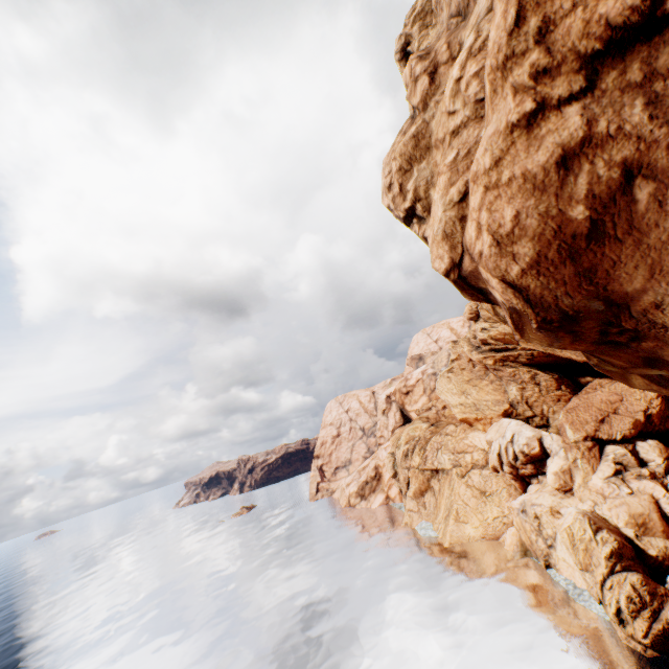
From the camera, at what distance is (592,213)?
5.14m

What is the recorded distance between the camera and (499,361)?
48375mm

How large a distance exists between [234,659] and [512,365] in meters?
49.4

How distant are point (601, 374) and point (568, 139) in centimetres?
4650

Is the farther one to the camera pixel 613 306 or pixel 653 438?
pixel 653 438

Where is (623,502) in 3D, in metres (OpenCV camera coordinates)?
(25.87, 15.02, 29.94)

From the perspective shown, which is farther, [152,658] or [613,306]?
[152,658]

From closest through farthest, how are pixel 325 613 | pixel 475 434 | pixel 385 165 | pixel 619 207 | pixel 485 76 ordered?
pixel 619 207 < pixel 485 76 < pixel 385 165 < pixel 325 613 < pixel 475 434

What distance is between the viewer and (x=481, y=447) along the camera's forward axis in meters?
56.6

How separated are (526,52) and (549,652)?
3858cm

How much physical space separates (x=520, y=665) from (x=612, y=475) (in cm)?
1805

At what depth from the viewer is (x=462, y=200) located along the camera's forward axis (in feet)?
24.3

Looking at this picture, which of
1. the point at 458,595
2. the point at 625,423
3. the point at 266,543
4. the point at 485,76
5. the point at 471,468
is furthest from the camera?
the point at 266,543

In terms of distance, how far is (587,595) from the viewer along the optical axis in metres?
30.4

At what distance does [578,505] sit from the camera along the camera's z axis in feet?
110

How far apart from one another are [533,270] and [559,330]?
1.28 meters

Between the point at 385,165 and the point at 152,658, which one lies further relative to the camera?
the point at 152,658

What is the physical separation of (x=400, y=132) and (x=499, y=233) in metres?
8.05

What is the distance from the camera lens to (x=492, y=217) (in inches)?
245

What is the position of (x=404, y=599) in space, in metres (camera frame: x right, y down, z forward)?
(8.04, 30.65, 38.69)

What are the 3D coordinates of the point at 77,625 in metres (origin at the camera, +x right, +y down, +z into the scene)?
(-47.40, 53.77, 61.78)

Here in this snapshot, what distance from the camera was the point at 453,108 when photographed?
316 inches

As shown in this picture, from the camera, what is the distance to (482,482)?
5169cm
